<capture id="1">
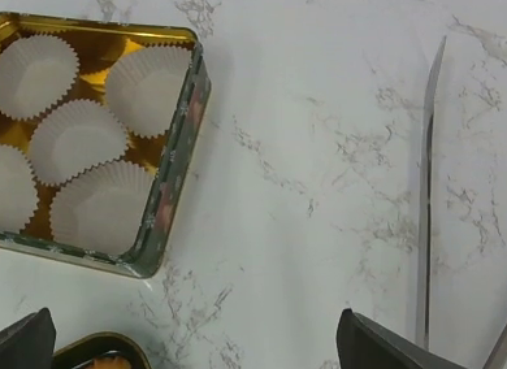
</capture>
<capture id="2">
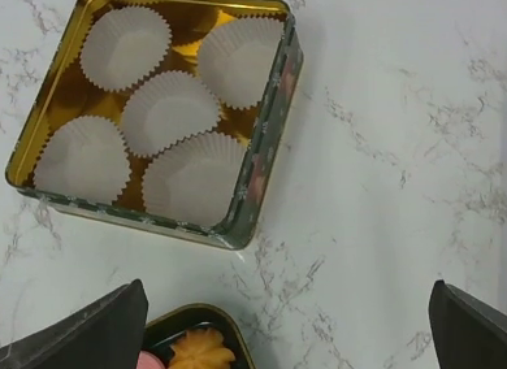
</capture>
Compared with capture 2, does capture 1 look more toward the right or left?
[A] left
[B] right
B
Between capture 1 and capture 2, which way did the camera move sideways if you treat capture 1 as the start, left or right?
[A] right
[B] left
B
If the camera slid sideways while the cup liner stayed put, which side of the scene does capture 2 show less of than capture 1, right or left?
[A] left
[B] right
B
